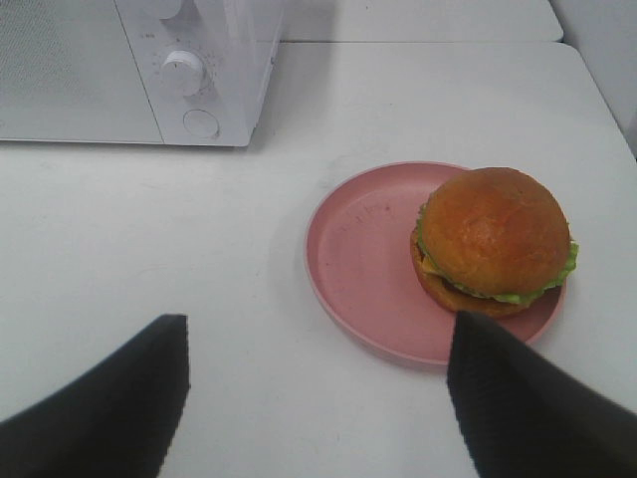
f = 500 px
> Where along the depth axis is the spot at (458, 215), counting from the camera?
34.7 cm
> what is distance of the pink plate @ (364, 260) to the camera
44.0 cm
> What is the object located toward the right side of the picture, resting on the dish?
It is a burger.
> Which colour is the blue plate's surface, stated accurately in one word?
Pink
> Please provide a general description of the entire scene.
A pink plate holding a burger with lettuce rests on a white surface. A grey object with round, knob-like features stands in the upper left, and two dark, blurred shapes intrude from the bottom edge.
